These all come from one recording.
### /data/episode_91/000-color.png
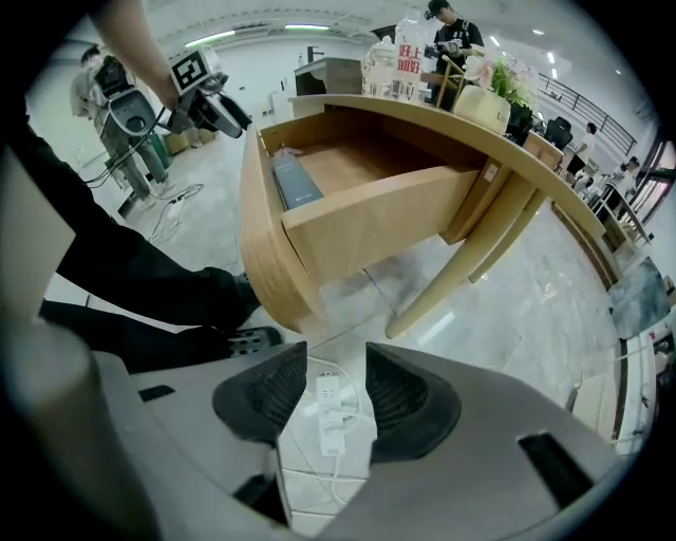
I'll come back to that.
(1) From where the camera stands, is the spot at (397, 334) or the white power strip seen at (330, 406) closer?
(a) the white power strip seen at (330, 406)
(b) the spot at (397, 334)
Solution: a
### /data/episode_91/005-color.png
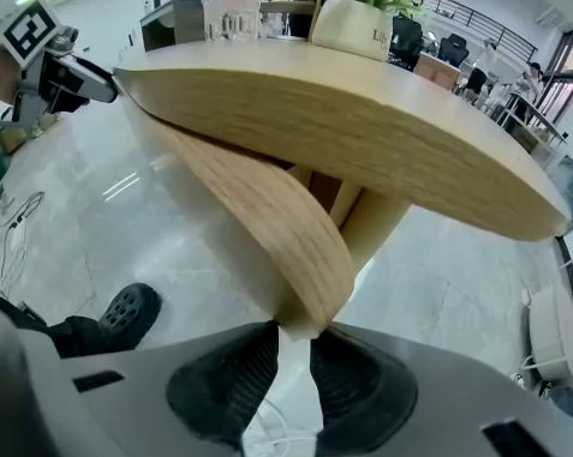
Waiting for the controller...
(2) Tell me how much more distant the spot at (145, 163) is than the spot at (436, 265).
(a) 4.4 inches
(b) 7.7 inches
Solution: b
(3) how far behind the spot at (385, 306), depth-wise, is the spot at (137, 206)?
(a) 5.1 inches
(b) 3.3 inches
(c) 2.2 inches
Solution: a
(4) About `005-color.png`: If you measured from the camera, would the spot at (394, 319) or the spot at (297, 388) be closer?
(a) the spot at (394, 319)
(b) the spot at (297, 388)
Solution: b
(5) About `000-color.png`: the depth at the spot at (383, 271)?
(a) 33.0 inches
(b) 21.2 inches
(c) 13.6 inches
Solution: b
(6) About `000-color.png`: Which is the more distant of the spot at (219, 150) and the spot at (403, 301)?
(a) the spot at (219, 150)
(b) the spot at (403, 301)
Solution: a
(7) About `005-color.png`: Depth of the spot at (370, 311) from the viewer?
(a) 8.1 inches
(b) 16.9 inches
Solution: b
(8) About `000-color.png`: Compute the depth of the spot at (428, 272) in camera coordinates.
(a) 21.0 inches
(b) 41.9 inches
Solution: a
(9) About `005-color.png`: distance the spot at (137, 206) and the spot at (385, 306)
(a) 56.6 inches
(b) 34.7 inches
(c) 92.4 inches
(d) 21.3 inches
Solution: b
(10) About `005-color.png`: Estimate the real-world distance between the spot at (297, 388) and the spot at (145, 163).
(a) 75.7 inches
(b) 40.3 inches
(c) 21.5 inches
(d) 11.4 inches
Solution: b
